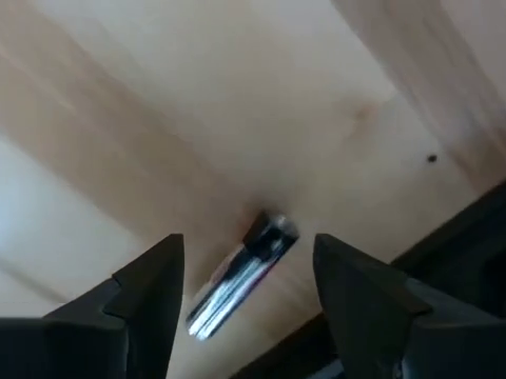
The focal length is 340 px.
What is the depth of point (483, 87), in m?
0.093
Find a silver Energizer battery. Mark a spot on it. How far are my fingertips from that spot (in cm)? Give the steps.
Where the fingertips would meet: at (249, 249), depth ≈ 10.9 cm
Silver Energizer battery: at (270, 238), depth ≈ 10.8 cm
Ahead = object depth − fingertip depth = 10.8 − 10.9 = -0.1 cm
Right of the fingertips ≈ 0.7 cm
Down from the fingertips ≈ -0.4 cm
Total distance = √(ahead² + right² + down²) = √((-0.1)² + 0.7² + (-0.4)²) = 0.8 cm
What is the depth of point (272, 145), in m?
0.101
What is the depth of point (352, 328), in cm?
8.1
